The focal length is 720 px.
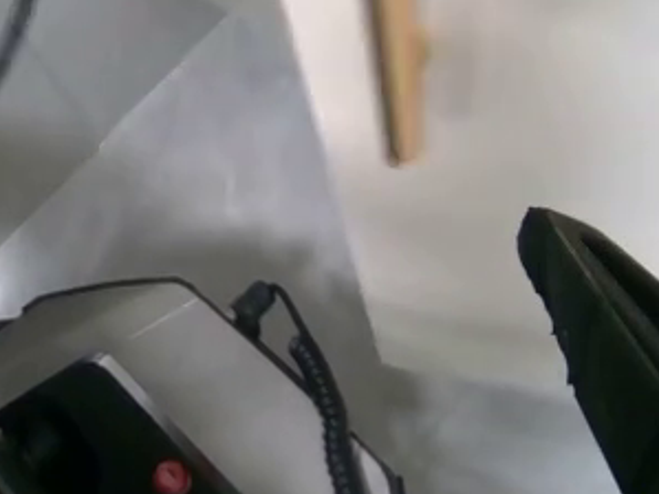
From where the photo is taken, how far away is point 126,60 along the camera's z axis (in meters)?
0.912

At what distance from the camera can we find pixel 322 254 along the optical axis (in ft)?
2.862

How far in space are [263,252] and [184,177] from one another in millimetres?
156

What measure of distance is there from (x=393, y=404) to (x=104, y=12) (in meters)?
0.565

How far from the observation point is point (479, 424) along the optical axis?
2.569ft

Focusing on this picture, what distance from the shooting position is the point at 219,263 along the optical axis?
0.889 meters

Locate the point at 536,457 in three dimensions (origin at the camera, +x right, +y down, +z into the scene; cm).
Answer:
(20.1, 21.0, 76.7)

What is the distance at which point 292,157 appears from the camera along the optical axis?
3.025 ft

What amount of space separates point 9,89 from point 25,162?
11.2cm

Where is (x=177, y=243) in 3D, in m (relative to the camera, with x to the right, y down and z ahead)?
(-0.195, -0.004, 0.906)

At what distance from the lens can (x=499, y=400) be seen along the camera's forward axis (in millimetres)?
783

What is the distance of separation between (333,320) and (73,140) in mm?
420

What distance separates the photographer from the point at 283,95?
0.954 meters

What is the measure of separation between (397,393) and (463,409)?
0.224 feet

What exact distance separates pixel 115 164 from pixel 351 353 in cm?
41.3

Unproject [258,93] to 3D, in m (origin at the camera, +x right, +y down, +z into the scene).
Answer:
(-0.096, -0.204, 0.961)

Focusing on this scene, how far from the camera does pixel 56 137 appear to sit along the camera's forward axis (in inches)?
35.37

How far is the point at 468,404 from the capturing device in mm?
792
